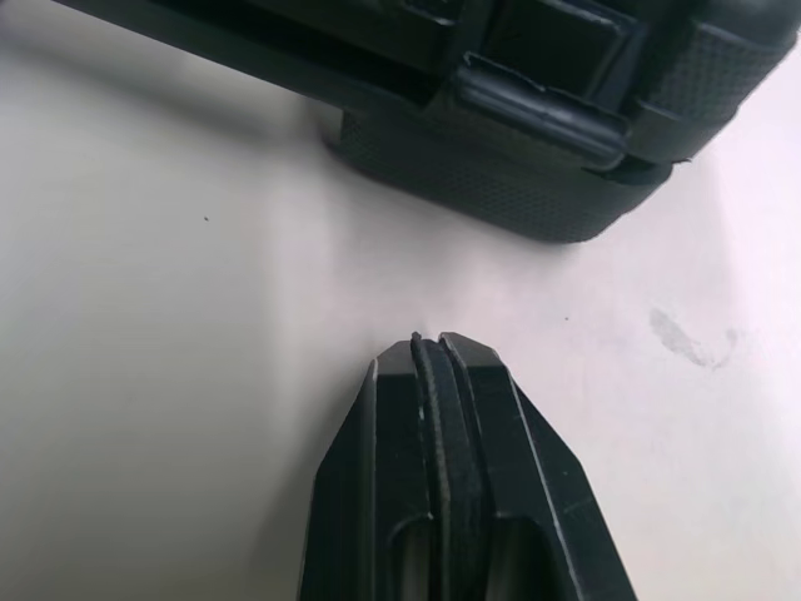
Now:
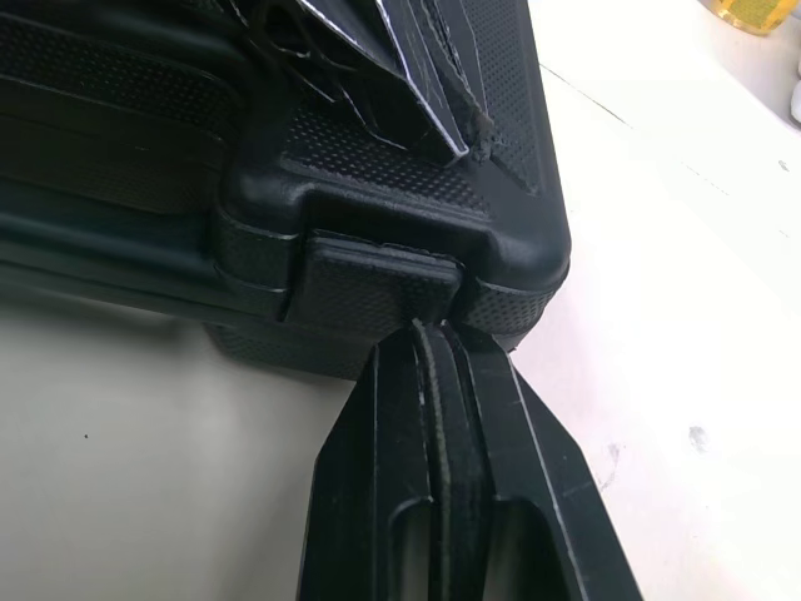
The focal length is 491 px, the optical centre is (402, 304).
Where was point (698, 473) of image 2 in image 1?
out of view
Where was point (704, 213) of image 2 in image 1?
out of view
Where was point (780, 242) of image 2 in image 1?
out of view
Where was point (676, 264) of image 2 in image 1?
out of view
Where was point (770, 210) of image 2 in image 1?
out of view
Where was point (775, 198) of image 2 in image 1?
out of view
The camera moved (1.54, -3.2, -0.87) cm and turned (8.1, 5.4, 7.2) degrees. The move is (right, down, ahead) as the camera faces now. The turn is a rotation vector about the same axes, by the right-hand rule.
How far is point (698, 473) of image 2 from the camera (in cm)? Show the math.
In image 1: out of view, so can't triangulate
Estimated depth: about 13.6 cm
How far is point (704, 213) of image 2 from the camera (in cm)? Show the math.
In image 1: out of view, so can't triangulate
Estimated depth: about 22.6 cm
